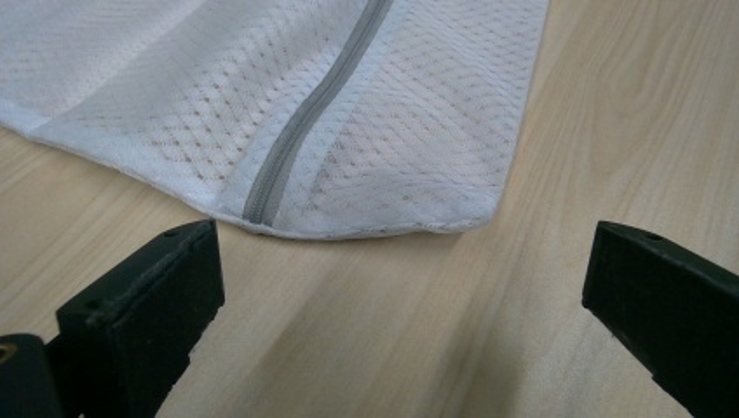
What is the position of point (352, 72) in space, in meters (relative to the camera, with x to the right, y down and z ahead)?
(-0.008, -0.066, 0.181)

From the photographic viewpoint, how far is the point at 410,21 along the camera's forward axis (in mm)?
200

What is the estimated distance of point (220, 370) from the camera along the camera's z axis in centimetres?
11.5

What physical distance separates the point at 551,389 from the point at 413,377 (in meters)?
0.041

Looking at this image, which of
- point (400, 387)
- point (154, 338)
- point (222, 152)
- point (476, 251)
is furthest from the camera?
point (222, 152)

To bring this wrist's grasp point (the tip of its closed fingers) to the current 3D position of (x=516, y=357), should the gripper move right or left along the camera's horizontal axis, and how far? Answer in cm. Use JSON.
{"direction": "right", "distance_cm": 3.6}

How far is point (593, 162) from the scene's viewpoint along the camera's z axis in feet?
0.507

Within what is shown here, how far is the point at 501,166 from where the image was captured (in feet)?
0.503

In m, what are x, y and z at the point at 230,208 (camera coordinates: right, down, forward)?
(-0.053, 0.000, 0.144)

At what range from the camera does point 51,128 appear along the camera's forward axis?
6.41 inches

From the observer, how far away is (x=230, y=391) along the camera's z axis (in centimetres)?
11.3

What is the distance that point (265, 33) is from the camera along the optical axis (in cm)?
19.4

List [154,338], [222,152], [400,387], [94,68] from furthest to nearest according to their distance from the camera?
1. [94,68]
2. [222,152]
3. [400,387]
4. [154,338]

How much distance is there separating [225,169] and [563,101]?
5.96 inches

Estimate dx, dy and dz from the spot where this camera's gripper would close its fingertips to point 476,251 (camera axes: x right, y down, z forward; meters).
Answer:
(0.029, 0.008, 0.022)

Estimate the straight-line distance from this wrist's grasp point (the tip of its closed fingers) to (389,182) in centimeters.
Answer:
4.0

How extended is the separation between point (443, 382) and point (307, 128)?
0.112 meters

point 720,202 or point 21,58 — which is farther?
point 21,58

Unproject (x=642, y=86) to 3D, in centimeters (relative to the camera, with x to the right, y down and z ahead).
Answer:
(12.8, -5.8, 17.6)

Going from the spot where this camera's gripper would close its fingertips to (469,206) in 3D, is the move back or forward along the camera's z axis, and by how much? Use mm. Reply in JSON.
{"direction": "forward", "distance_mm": 31}

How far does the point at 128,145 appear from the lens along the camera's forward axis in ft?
0.520

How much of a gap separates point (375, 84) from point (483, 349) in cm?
12.2

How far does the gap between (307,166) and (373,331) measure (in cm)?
7.0

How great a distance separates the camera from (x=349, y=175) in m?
0.151

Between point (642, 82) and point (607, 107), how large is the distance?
0.027 m

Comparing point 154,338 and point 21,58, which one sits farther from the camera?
point 21,58

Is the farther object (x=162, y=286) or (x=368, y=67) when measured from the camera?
(x=368, y=67)
